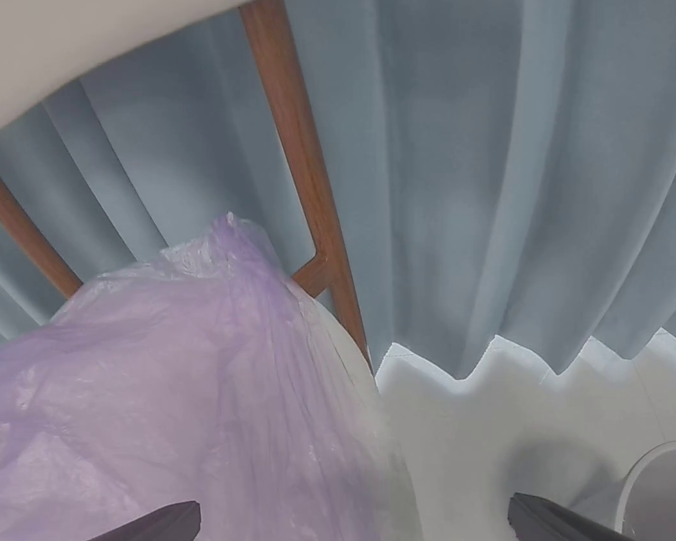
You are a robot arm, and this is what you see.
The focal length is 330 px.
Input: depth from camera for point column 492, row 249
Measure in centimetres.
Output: 37.1
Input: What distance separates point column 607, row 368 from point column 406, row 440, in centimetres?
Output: 45.7
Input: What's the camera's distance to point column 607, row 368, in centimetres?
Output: 55.0
